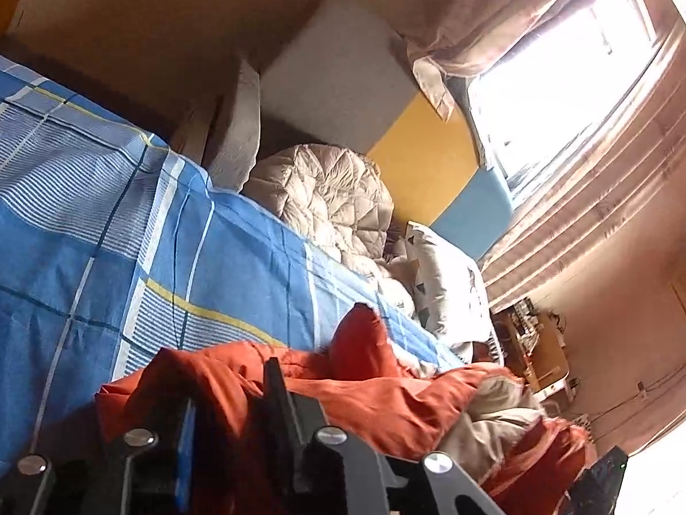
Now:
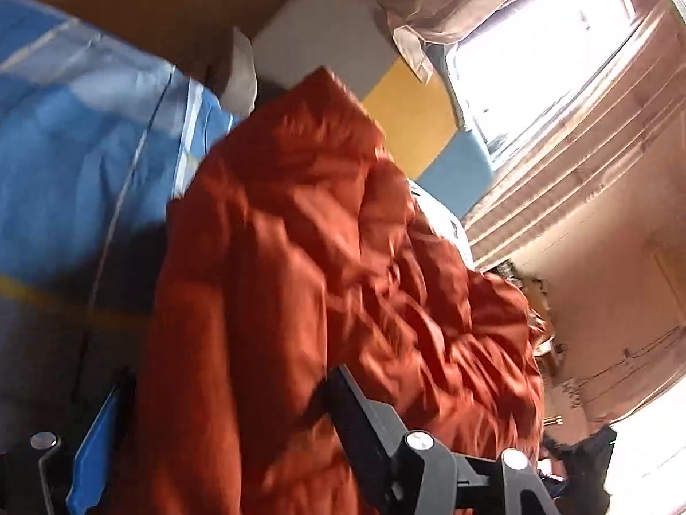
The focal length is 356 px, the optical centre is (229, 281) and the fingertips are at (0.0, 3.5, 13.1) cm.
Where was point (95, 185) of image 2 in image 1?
[24, 351]
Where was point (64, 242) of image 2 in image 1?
out of view
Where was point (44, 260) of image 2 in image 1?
out of view
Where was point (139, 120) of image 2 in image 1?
[88, 238]
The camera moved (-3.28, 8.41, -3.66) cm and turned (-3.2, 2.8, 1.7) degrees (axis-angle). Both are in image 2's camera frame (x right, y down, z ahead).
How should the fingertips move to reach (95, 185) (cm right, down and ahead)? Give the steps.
In image 1: (24, 351)
Lens distortion: too large to triangulate
Estimated depth ≈ 18.7 cm
Right of the camera ≈ -7.6 cm
Down from the camera ≈ -5.5 cm
From the fingertips = (right, down, depth) - fingertips = (-7.6, -5.5, 18.7) - (0.0, 3.5, 13.1) = (-7.6, -9.0, 5.6) cm
Is that point where the fingertips would close? no
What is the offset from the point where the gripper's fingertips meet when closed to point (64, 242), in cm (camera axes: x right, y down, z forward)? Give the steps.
In image 1: out of view, so can't triangulate
Estimated depth ≈ 15.8 cm
Right of the camera ≈ -8.0 cm
Down from the camera ≈ -1.9 cm
From the fingertips = (right, down, depth) - fingertips = (-8.0, -1.9, 15.8) - (0.0, 3.5, 13.1) = (-8.0, -5.4, 2.7) cm
Is that point where the fingertips would close? no
